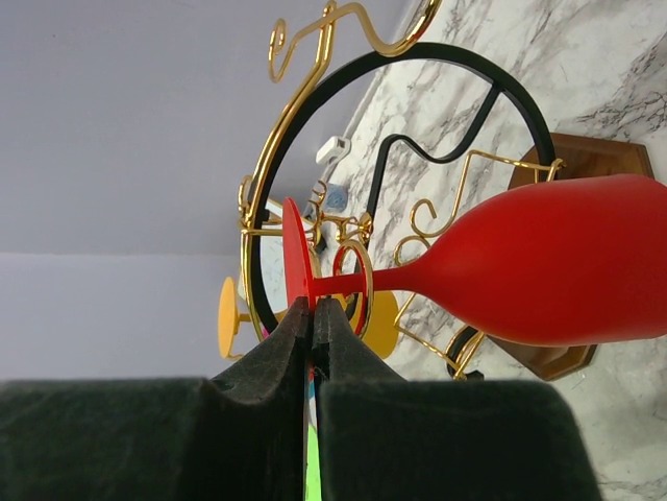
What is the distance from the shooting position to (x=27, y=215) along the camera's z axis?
0.85 m

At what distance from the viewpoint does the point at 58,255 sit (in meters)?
0.98

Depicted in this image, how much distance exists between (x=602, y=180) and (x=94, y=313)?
1.03m

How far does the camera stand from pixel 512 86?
302 millimetres

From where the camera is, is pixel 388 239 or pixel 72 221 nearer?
pixel 388 239

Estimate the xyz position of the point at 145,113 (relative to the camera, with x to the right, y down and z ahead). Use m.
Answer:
(-0.333, -0.243, 0.713)

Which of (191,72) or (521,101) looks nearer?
(521,101)

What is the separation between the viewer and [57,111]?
0.67 metres

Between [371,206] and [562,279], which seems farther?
[371,206]

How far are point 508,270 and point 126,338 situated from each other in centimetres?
96.1

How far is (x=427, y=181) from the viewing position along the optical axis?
56.7 cm

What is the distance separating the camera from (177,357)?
3.112ft

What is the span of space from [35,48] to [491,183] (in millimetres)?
655

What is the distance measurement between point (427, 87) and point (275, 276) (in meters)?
0.57

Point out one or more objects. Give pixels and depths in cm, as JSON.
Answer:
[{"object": "rack", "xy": [273, 167], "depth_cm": 24.7}]

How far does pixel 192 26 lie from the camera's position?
604 mm

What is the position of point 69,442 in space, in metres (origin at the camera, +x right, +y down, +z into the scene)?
(-0.020, 0.015, 0.031)

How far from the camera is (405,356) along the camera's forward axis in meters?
0.60
